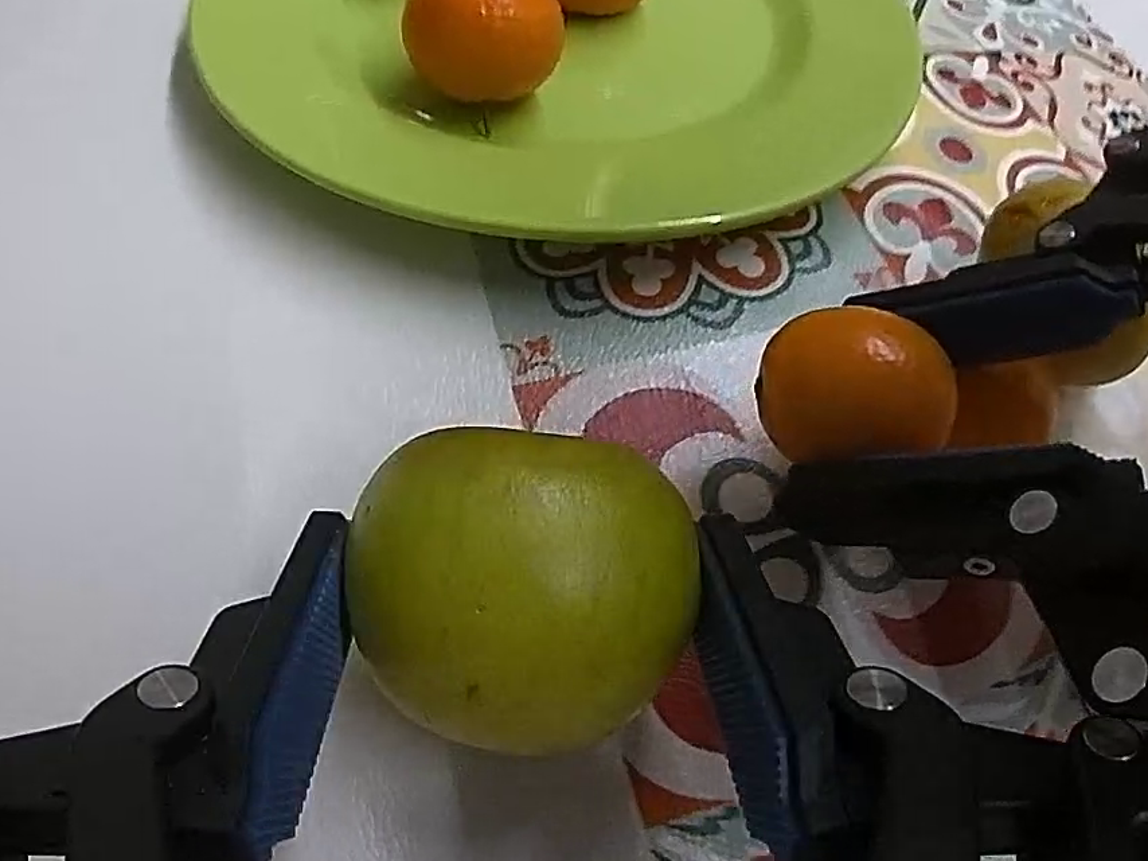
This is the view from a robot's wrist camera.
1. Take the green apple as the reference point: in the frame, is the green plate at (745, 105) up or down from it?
up
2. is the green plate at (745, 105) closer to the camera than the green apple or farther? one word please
farther
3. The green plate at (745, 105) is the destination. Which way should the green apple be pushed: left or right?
right
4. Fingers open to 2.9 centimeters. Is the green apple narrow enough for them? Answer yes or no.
no
